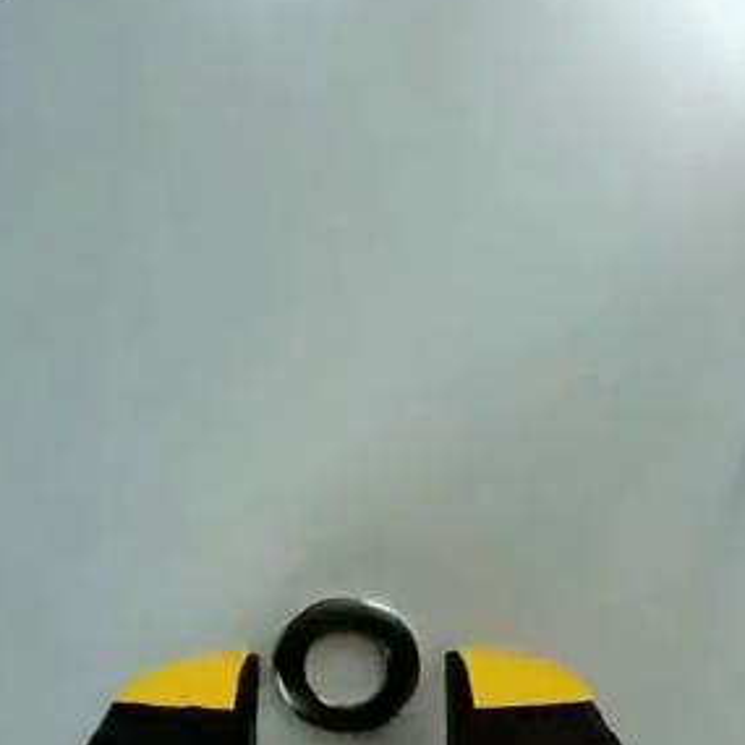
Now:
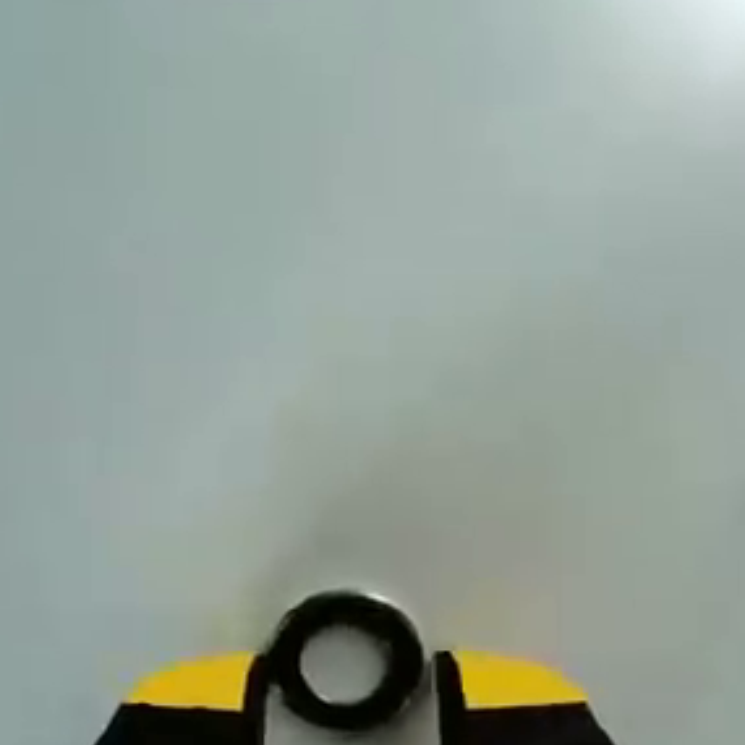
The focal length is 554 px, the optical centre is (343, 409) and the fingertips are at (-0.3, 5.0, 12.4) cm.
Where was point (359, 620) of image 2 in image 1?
[360, 626]
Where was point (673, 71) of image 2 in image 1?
[640, 109]
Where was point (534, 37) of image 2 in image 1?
[510, 88]
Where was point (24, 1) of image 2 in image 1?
[43, 65]
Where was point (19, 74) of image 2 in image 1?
[40, 134]
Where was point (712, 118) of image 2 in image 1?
[677, 150]
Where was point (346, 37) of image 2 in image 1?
[341, 98]
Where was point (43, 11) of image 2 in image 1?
[61, 76]
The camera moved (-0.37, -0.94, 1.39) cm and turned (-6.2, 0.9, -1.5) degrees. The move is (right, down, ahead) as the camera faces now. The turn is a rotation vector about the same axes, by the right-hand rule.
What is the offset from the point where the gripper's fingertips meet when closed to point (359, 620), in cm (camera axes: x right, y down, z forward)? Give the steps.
In image 1: (360, 626)
Lens distortion: small
Without the rotation = (360, 626) rotated by (6.2, -0.9, 1.5) degrees = (346, 560)
Shift in y = 560 - 620 = -60 px
Pixels from centre = 560 - 409 = 151 px
Depth = (focal length * move down - pixels from centre * move ahead) / shift = (554 * (-0.94) - 151 * 1.39) / (-60) = (-520.76 - 209.89) / (-60) = -730.65 / (-60) = 12.2 cm
Right of the camera: about 0.4 cm
Down from the camera: about 4.9 cm
Offset = (right, down, depth) - fingertips = (0.4, 4.9, 12.2) - (-0.3, 5.0, 12.4) = (0.7, -0.1, -0.2) cm
Would the fingertips close on that exact spot? yes
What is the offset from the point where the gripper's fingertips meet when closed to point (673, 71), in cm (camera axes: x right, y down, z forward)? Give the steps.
In image 1: (640, 109)
Lens distortion: too large to triangulate
Depth by eye: about 13.7 cm
Right of the camera: about 11.2 cm
Down from the camera: about -11.4 cm
Offset = (right, down, depth) - fingertips = (11.2, -11.4, 13.7) - (-0.3, 5.0, 12.4) = (11.5, -16.4, 1.3) cm
Would the fingertips close on that exact spot? no
